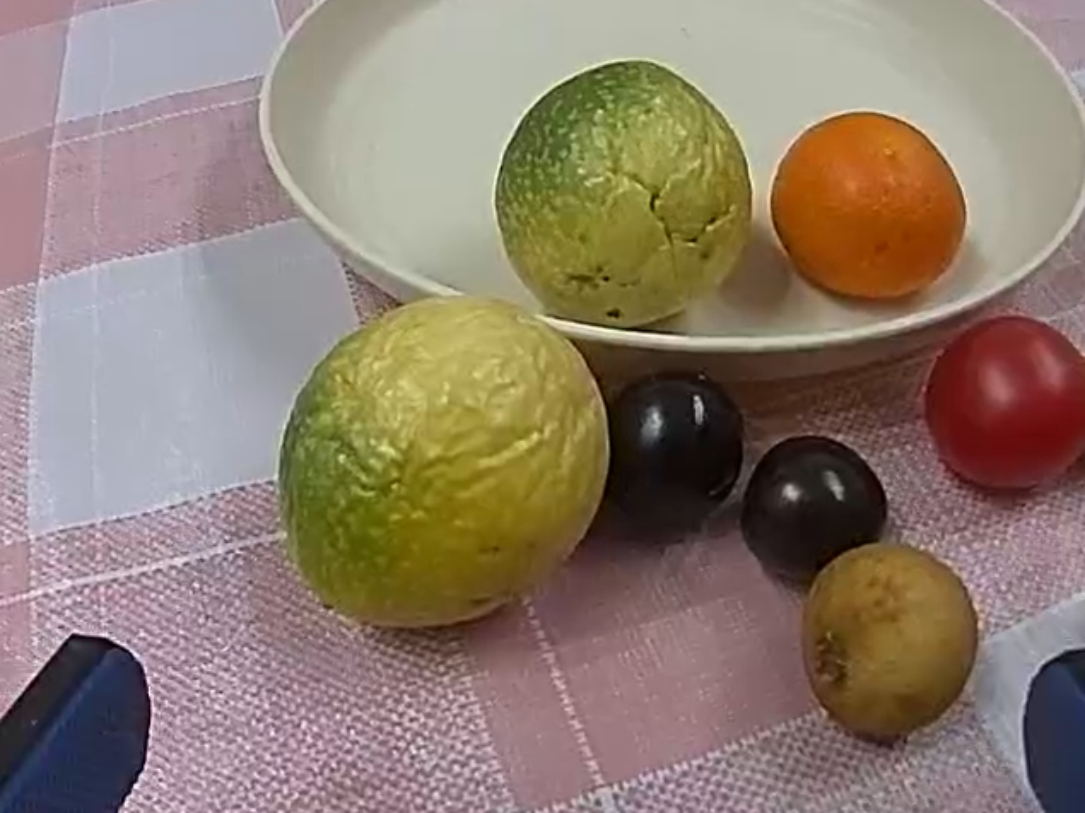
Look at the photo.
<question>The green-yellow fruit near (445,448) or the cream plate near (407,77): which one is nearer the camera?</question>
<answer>The green-yellow fruit</answer>
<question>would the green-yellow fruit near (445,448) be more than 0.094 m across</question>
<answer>No</answer>
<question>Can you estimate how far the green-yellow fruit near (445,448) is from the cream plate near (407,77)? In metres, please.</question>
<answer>~0.158 m</answer>
